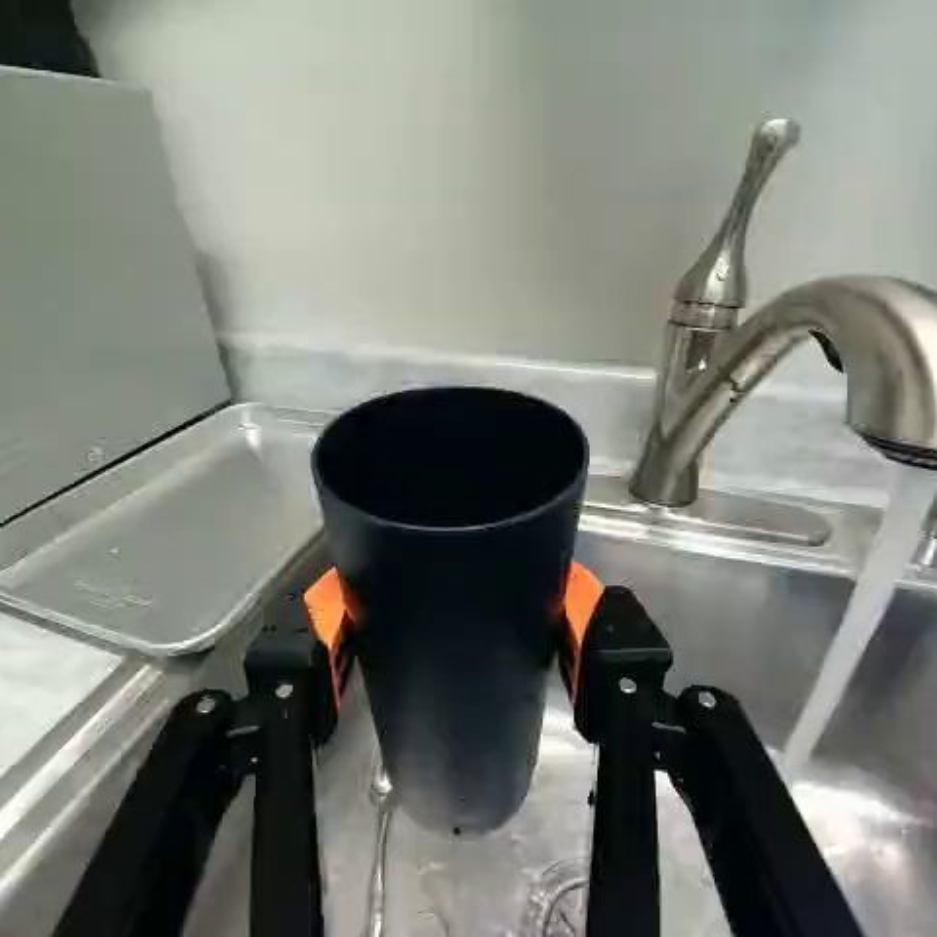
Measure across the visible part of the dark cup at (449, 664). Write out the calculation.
True size ≈ 16.3 cm
Edge pixels: (449, 389), (449, 830)
Size in pixels = 830 - 389 = 441 px
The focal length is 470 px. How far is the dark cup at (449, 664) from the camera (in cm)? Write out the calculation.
Depth = focal length · true size / size in pixels = 470 · 16.3 / 441 = 17.4 cm
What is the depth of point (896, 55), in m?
0.303
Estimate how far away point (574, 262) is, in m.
0.431
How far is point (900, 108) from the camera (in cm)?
31.7
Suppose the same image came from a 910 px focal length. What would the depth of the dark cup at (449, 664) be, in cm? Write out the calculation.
Depth = focal length · true size / size in pixels = 910 · 16.3 / 441 = 33.6 cm
